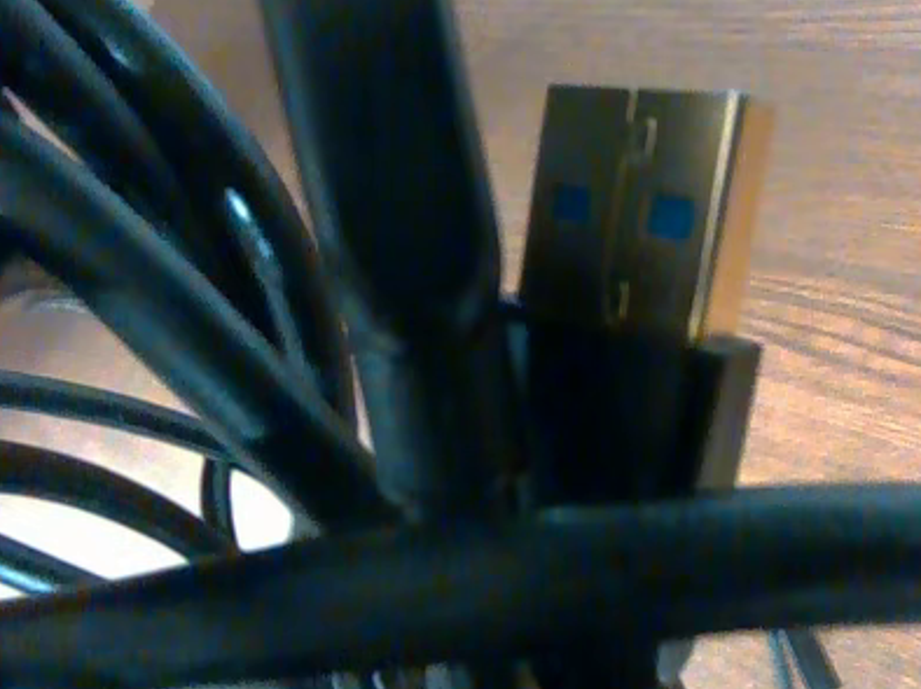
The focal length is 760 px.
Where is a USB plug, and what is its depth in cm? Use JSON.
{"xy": [653, 155], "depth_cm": 9.1}
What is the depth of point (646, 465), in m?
0.09
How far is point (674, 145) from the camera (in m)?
0.09
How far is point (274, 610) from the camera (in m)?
0.06
